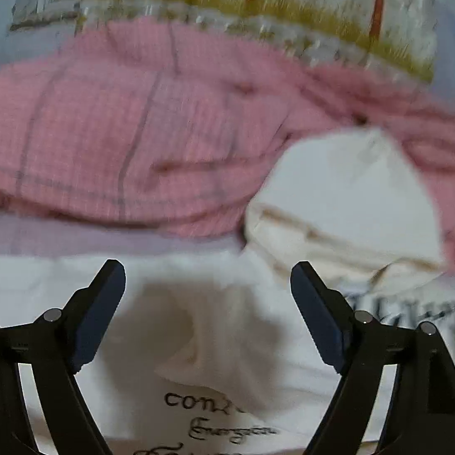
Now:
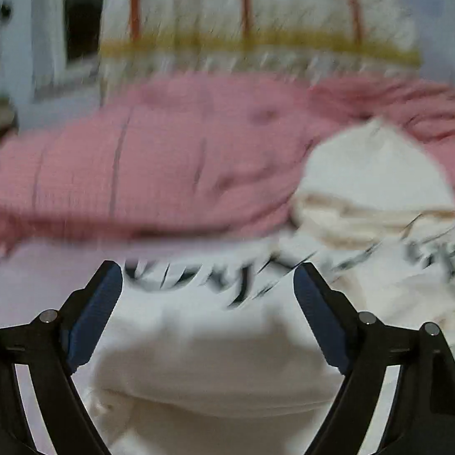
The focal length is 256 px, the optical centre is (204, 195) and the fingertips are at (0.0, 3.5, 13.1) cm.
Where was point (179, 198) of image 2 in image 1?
[101, 177]
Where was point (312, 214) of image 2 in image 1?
[267, 232]
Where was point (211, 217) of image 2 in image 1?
[138, 209]
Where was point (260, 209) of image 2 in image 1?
[205, 208]
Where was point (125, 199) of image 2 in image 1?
[36, 169]
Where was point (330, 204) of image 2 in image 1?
[292, 223]
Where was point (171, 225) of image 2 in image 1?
[86, 210]
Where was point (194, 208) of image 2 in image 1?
[118, 193]
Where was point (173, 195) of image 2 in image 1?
[94, 173]
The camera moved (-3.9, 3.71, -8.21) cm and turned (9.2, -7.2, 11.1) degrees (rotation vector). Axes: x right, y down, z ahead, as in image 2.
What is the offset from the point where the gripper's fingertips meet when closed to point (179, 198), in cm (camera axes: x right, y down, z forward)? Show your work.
Same point in image 1: (101, 177)
Lens distortion: too large to triangulate
Depth: about 34.0 cm
Right of the camera = (x - centre x) * depth / focal length = (179 - 204) * 34.0 / 256 = -3.3 cm
Down from the camera = (y - centre y) * depth / focal length = (198 - 195) * 34.0 / 256 = 0.4 cm
Offset = (right, down, depth) - fingertips = (-3.3, 0.4, 34.0) - (0.0, 3.5, 13.1) = (-3.3, -3.1, 20.9) cm
Would the fingertips close on that exact spot? no
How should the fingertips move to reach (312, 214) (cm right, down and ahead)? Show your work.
Same point in image 1: (267, 232)
Lens distortion: small
With the camera's turn undone = (267, 232) rotated by (-9.2, 7.2, -11.1) degrees = (316, 260)
Shift in y = 260 - 214 = 46 px
Pixels from centre = 260 - 195 = 65 px
Depth = (focal length * move down - pixels from centre * move ahead) / shift = (256 * 3.71 - 65 * (-8.21)) / 46 = (949.76 - (-533.65)) / 46 = 1483.41 / 46 = 32.2 cm
Right of the camera: about 14.4 cm
Down from the camera: about 2.6 cm
Offset = (right, down, depth) - fingertips = (14.4, 2.6, 32.2) - (0.0, 3.5, 13.1) = (14.4, -0.9, 19.1) cm
Would the fingertips close on that exact spot? no
